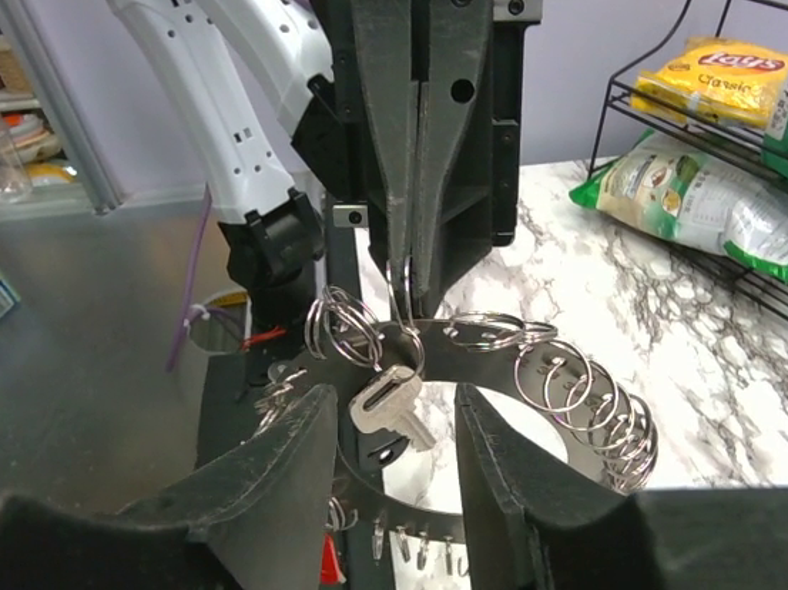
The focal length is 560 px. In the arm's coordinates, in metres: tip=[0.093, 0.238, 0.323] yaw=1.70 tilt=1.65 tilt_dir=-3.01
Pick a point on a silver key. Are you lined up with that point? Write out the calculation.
Silver key: at (391, 402)
Spot straight below the gripper: below the image
Error right in the image ≈ -0.002 m
Error up in the image ≈ 0.013 m
Image right, in the arm's axes = (cos(yaw), sin(yaw)) = (cos(1.70), sin(1.70)) = (-0.129, 0.992)
Image up, in the arm's axes = (-sin(yaw), cos(yaw)) = (-0.992, -0.129)
Move = error right × image right + error up × image up = -0.002 × (-0.129, 0.992) + 0.013 × (-0.992, -0.129) = (-0.013, -0.004) m
Target = tip + move = (0.093, 0.238) + (-0.013, -0.004) = (0.080, 0.234) m
Length of the move = √((-0.013)² + (-0.004)²) = 0.014 m
Lined up (within 0.02 m)? 0.014 < 0.02, so yes
